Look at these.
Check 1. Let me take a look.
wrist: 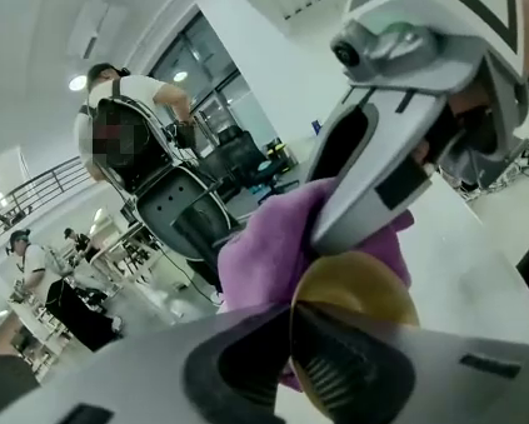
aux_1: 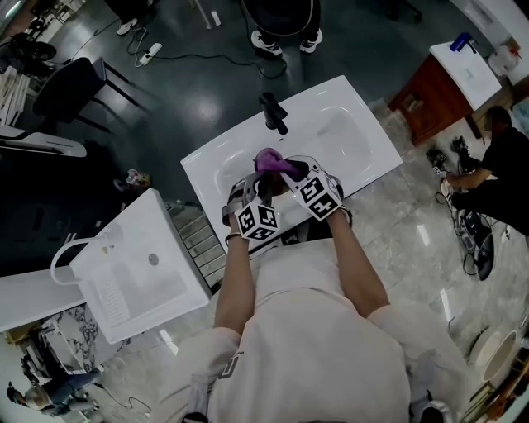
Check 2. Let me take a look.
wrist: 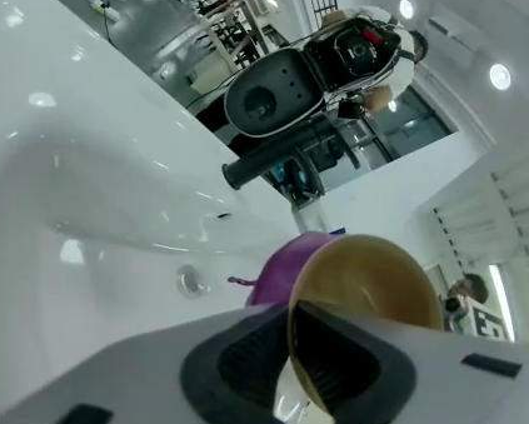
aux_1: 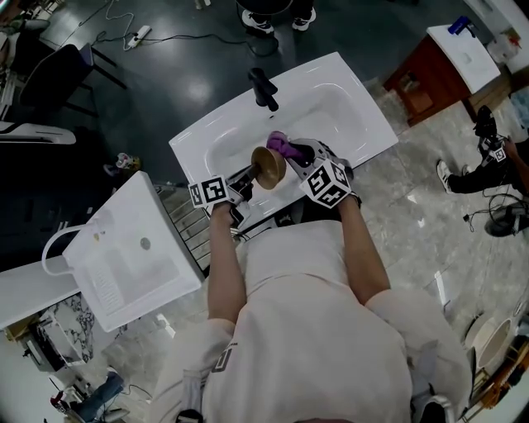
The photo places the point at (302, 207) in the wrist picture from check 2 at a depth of 346 centimeters.
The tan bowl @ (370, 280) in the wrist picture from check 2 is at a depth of 13 centimeters.
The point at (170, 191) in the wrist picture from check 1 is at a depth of 79 centimeters.
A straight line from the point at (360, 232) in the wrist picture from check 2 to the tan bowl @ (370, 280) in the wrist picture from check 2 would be 326 centimeters long.
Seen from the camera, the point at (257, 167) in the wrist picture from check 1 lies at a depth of 213 centimeters.
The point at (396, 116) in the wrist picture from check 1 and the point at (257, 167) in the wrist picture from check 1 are 212 centimeters apart.
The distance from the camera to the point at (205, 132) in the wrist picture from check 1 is 393 centimeters.
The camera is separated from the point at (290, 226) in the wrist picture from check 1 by 11 centimeters.
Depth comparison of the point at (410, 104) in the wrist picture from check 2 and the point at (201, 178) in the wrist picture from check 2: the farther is the point at (410, 104) in the wrist picture from check 2.
